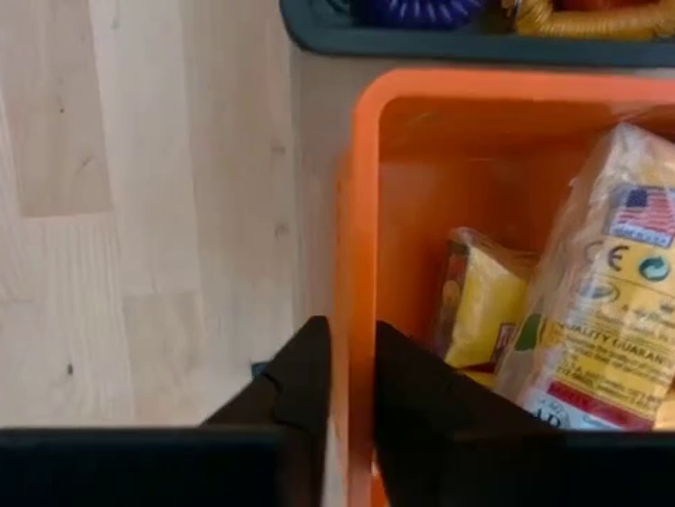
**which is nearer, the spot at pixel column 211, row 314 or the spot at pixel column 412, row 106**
The spot at pixel column 412, row 106

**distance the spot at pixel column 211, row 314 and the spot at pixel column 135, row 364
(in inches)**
Around 2.2 inches

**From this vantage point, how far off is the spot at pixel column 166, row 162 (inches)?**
Around 10.0 inches

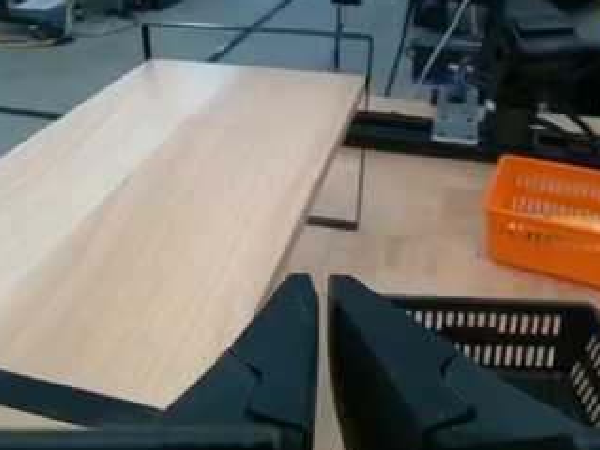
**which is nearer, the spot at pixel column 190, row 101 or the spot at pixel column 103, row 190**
The spot at pixel column 103, row 190

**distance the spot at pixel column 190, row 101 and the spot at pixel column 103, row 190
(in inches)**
Around 5.6 inches

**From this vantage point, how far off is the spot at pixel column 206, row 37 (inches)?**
Around 148.2 inches

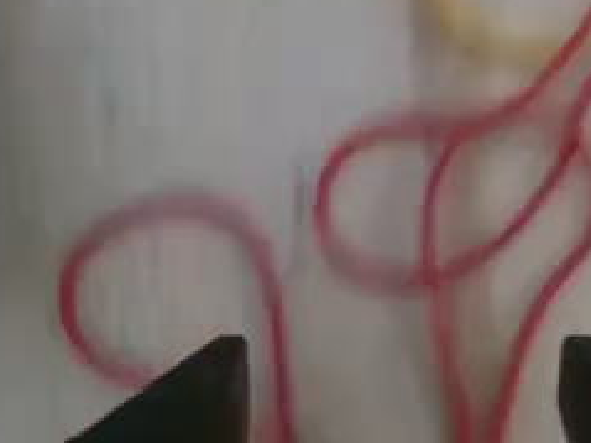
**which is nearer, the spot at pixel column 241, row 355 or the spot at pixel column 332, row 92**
The spot at pixel column 241, row 355

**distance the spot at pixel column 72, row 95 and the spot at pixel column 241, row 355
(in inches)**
Around 2.7 inches

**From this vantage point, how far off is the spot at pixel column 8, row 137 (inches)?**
Around 5.8 inches

